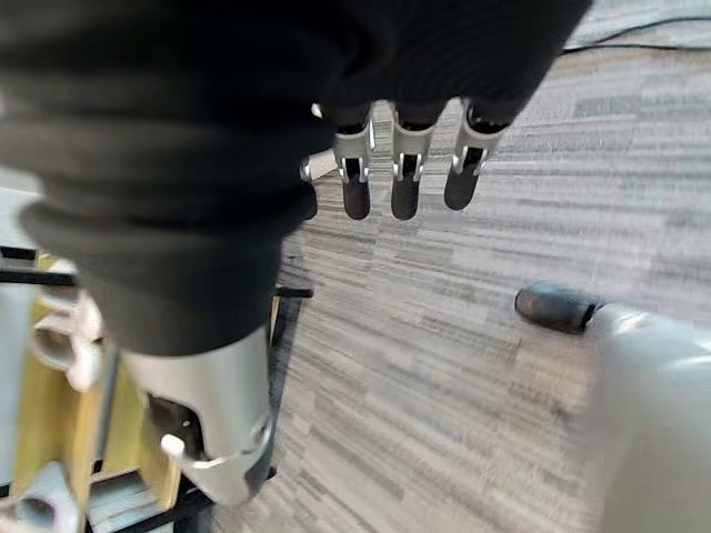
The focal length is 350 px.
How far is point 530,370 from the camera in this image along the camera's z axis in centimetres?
57.5

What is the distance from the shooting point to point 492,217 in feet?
2.065

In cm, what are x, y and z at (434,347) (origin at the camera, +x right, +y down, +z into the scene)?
(18.5, 12.5, 67.9)

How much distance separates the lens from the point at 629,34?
0.520m

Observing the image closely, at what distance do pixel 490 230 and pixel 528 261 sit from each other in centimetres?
8.5

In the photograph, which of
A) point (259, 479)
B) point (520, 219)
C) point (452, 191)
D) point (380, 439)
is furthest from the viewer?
point (380, 439)

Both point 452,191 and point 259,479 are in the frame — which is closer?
point 259,479

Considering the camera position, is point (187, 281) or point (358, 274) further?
point (358, 274)

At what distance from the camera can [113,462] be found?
82.2cm

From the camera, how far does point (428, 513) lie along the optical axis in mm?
666

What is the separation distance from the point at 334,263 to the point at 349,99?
2.589 ft

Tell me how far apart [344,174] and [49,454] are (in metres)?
0.976

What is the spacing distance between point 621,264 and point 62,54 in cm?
65.2

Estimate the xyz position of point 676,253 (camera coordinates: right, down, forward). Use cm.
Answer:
(46.3, -4.1, 47.7)

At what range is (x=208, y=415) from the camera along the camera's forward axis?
2.77 inches

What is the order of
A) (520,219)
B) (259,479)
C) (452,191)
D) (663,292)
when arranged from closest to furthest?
(259,479)
(452,191)
(663,292)
(520,219)

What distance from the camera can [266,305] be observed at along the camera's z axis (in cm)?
7.0

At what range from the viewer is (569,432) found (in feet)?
1.757

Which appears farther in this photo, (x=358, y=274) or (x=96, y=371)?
(x=358, y=274)

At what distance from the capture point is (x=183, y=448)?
2.96 inches

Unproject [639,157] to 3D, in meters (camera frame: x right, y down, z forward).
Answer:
(0.439, -0.185, 0.510)

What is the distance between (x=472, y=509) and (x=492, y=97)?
72.7cm

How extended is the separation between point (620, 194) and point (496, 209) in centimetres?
17.5
